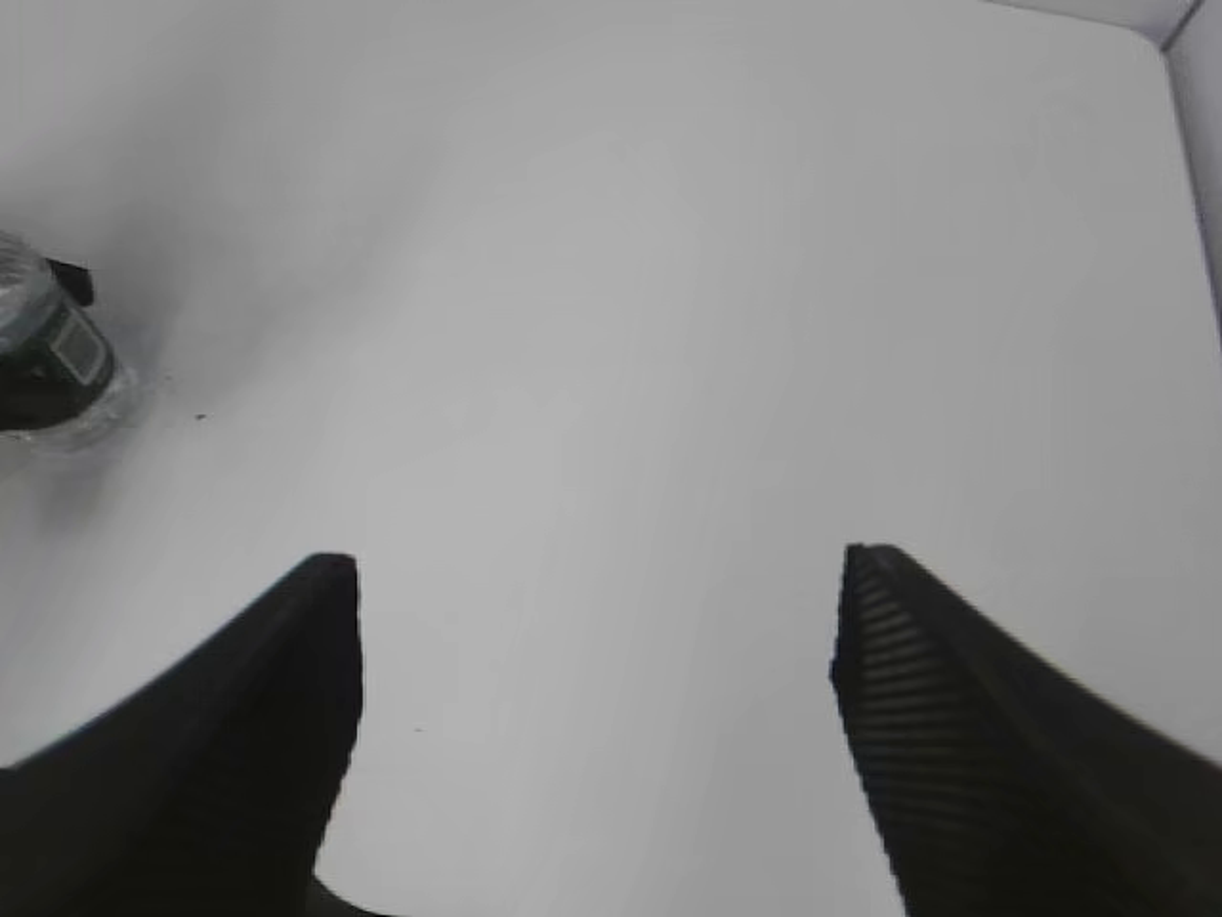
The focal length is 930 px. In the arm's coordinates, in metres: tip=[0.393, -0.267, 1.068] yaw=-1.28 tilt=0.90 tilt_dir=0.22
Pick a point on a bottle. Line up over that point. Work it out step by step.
Bottle: at (48, 352)
Where the gripper would land: (527, 811)
Gap right in the image ~ -0.199 m
Gap up in the image ~ 0.168 m
Image right, in the arm's axes = (cos(yaw), sin(yaw)) = (cos(-1.28), sin(-1.28)) = (0.287, -0.958)
Image up, in the arm's axes = (-sin(yaw), cos(yaw)) = (0.958, 0.287)
Move = gap right * image right + gap up * image up = -0.199 * (0.287, -0.958) + 0.168 * (0.958, 0.287) = (0.104, 0.239) m
Target = tip + move = (0.393, -0.267) + (0.104, 0.239) = (0.497, -0.028) m
Distance to move = sqrt(0.104**2 + 0.239**2) = 0.261 m
Lined up already (within 0.02 m)? 0.261 >= 0.02, so no
